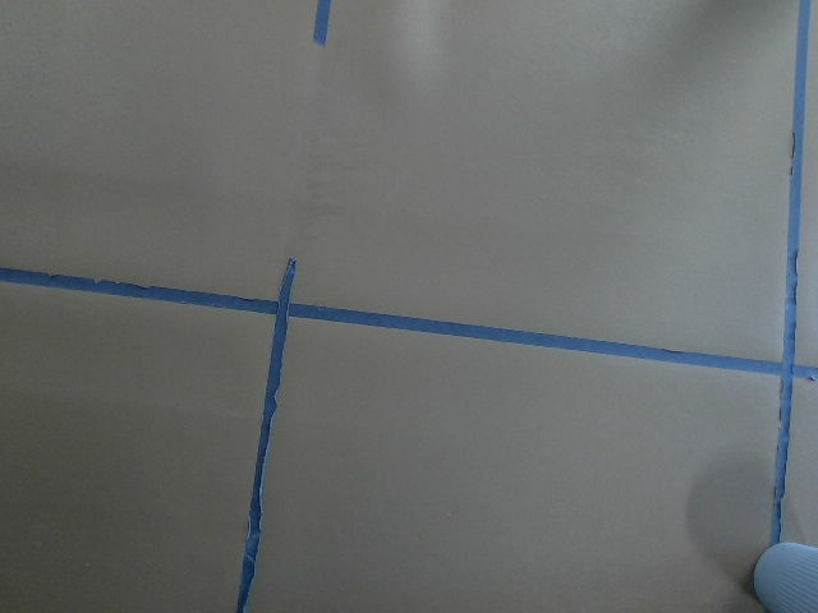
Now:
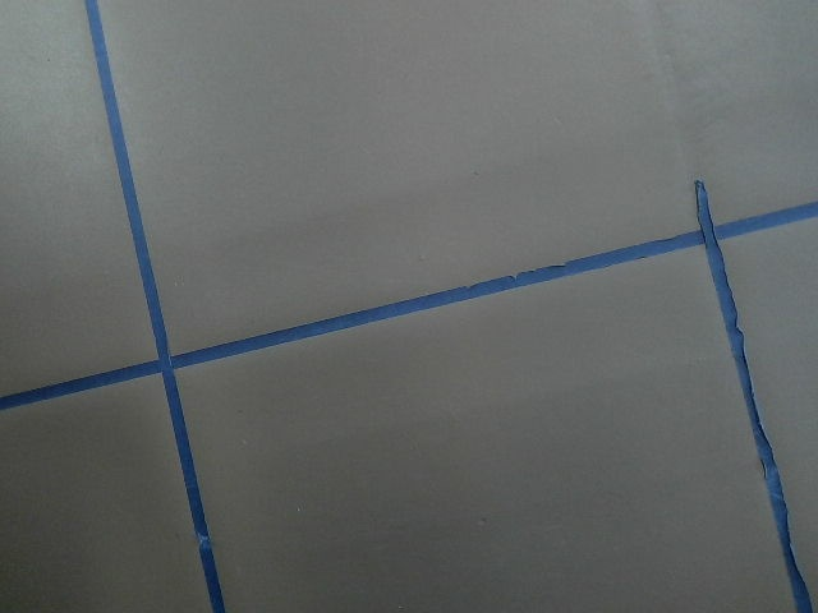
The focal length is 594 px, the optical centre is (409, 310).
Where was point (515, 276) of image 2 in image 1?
[98, 282]
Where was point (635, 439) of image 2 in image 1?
[146, 469]
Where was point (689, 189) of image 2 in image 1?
[281, 263]
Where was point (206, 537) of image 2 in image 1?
out of view
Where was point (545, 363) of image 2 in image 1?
[92, 371]
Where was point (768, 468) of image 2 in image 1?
[252, 531]
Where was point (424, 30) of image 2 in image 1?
[110, 28]
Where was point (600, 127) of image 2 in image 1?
[228, 179]
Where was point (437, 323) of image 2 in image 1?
[5, 298]
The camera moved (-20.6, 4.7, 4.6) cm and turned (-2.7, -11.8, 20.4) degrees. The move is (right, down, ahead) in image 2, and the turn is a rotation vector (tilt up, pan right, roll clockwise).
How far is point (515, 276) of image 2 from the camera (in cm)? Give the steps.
Same point in image 1: (98, 282)
Lens distortion: small
Corrected for the turn = (98, 282) rotated by (2.7, 11.8, -20.4) degrees = (242, 339)
Shift in x = 242 - 515 = -273 px
Pixels from centre = 242 - 409 = -167 px
Depth = (focal length × move right - pixels from centre × move ahead) / shift = (594 × (-20.6) - (-167) × 4.6) / (-273) = (-12236.4 - (-768.2)) / (-273) = -11468.2 / (-273) = 42.0 cm
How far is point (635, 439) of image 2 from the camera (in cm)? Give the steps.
Same point in image 1: (146, 469)
Lens distortion: small
Corrected for the turn = (146, 469) rotated by (2.7, 11.8, -20.4) degrees = (343, 487)
Shift in x = 343 - 635 = -292 px
Pixels from centre = 343 - 409 = -66 px
Depth = (focal length × move right - pixels from centre × move ahead) / shift = (594 × (-20.6) - (-66) × 4.6) / (-292) = (-12236.4 - (-303.6)) / (-292) = -11932.8 / (-292) = 40.9 cm
